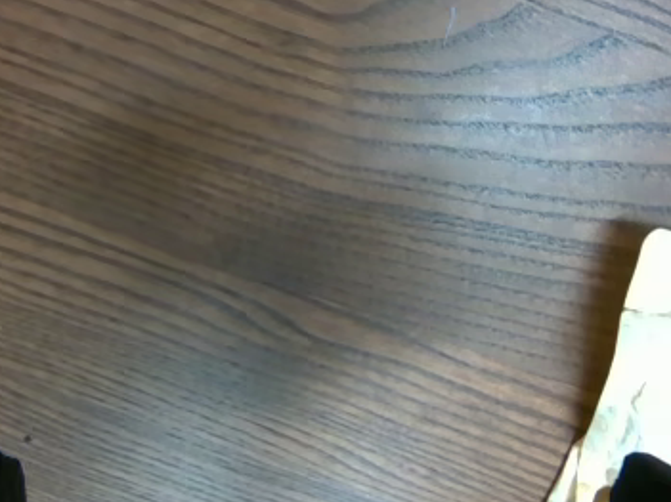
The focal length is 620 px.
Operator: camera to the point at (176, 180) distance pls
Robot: ~22.6 cm
